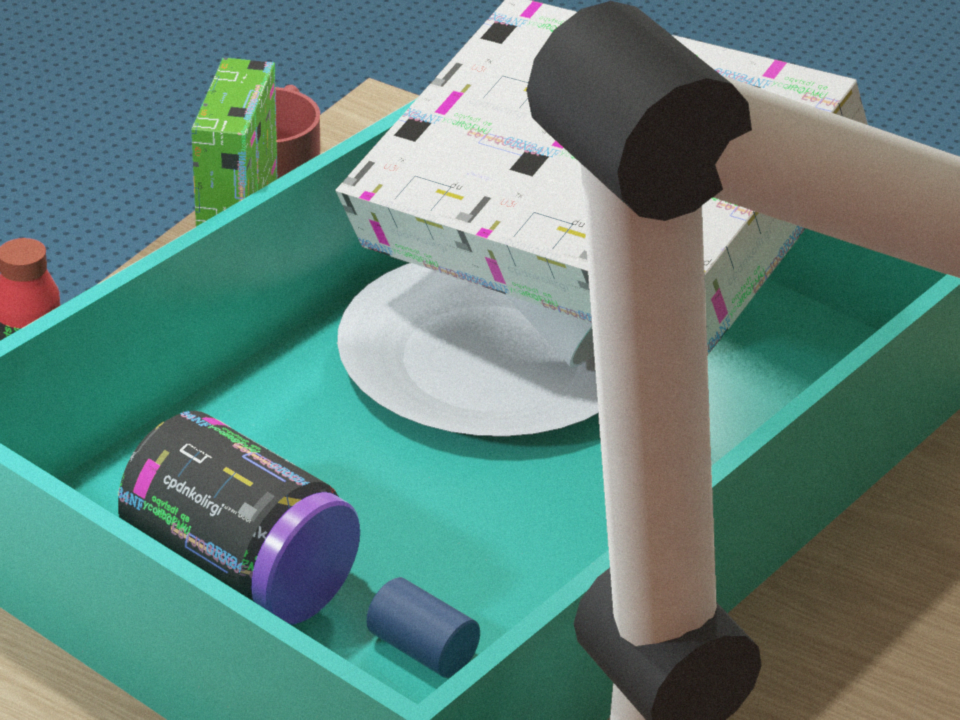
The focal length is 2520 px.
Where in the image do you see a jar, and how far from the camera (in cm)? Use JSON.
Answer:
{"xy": [241, 514], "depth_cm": 145.1}

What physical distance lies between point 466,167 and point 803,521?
0.32m

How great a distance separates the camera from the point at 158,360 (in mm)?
1625

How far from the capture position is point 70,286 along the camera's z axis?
3.01m

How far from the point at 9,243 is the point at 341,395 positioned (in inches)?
9.39

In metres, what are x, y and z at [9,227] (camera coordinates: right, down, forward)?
(-0.581, -0.163, 3.109)

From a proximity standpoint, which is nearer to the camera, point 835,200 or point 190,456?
point 835,200

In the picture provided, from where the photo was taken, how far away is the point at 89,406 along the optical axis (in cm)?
158.9

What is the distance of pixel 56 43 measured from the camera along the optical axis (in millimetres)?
3469

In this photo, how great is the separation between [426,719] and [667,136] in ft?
1.27

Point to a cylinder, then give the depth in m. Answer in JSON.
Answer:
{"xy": [423, 627], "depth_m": 1.448}

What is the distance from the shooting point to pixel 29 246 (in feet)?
5.28

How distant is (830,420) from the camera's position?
4.985 ft

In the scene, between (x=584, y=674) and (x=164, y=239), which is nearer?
(x=584, y=674)

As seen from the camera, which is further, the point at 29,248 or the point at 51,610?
the point at 29,248

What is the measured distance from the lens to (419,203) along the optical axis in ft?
5.33

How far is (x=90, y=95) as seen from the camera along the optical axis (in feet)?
11.03

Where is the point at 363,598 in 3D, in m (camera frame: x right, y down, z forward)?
(-0.070, 0.143, 1.515)

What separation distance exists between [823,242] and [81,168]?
1.66 metres
